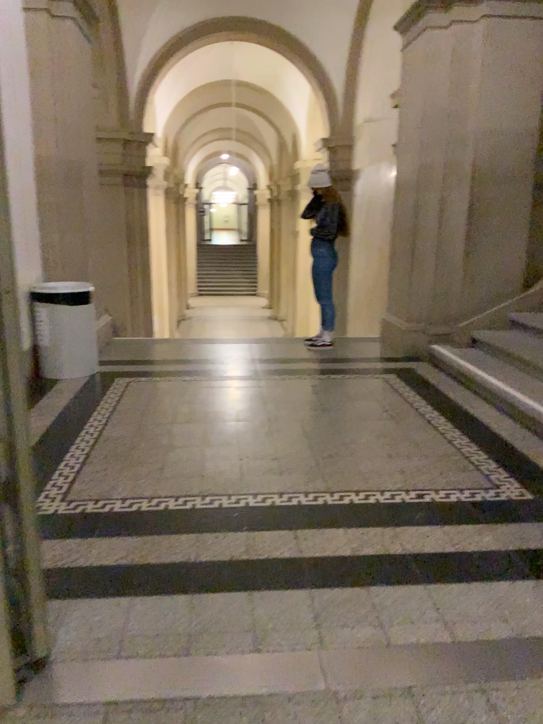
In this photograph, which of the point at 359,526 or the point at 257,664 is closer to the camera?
the point at 257,664

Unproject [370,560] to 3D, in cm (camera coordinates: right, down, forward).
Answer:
(37, 77, 222)

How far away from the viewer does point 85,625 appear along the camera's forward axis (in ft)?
6.08

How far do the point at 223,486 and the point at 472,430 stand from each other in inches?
64.4

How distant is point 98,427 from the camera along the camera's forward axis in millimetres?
3598

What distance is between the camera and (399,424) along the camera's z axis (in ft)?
12.2

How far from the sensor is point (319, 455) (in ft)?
10.5

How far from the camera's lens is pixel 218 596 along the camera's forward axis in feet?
6.57

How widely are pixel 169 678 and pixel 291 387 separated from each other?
9.69 ft

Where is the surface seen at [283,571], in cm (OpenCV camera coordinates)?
(4, 78, 215)

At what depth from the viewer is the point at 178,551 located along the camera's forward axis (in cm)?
227

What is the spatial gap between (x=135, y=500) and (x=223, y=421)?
112 cm

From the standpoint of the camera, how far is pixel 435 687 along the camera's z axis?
5.32ft

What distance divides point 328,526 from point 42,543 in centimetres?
112

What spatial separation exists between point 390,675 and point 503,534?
3.15ft

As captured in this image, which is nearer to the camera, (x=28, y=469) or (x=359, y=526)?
(x=28, y=469)

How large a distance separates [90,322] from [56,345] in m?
0.32

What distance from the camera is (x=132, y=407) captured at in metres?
3.98

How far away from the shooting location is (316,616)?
191cm

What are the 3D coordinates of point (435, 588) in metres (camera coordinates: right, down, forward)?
(0.57, 0.80, 2.05)
